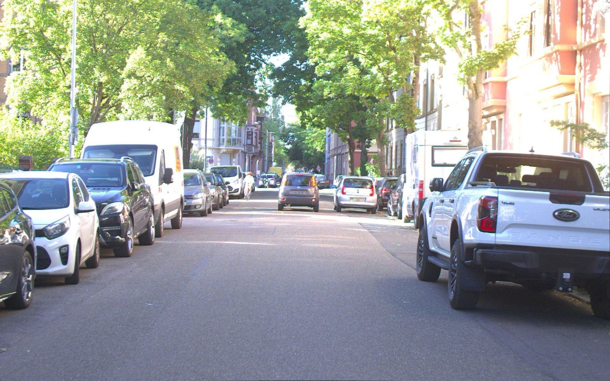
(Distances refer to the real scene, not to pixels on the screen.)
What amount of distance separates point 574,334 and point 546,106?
24.2 m

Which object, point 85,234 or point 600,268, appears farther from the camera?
point 85,234

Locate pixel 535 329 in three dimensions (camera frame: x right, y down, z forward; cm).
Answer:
(235, 143, 1099)

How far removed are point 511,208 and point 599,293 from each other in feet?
6.40

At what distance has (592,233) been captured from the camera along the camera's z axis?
11138 mm

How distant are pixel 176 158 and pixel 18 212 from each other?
14011mm

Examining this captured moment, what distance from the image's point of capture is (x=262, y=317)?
11238 mm

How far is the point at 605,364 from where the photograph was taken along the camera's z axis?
8.99 meters

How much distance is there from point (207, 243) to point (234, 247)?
1166 mm

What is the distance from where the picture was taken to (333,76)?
232 ft

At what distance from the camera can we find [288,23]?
73.0m

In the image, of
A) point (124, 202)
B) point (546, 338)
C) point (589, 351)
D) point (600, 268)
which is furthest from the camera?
point (124, 202)

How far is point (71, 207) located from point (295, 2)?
58682mm

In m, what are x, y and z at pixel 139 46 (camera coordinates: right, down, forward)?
(-6.41, -5.45, 42.67)

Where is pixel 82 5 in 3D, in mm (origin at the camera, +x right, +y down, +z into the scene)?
(-8098, -6595, 39928)

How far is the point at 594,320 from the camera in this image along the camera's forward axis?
12.0 metres

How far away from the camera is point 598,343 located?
33.9ft

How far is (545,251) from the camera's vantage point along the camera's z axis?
11250 millimetres

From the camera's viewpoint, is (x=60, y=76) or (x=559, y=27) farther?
(x=60, y=76)

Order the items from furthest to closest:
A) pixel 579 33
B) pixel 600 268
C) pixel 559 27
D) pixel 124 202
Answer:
pixel 559 27, pixel 579 33, pixel 124 202, pixel 600 268

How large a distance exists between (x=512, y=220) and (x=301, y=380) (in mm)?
4006

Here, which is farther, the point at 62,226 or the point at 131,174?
the point at 131,174

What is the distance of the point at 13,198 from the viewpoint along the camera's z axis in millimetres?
11589
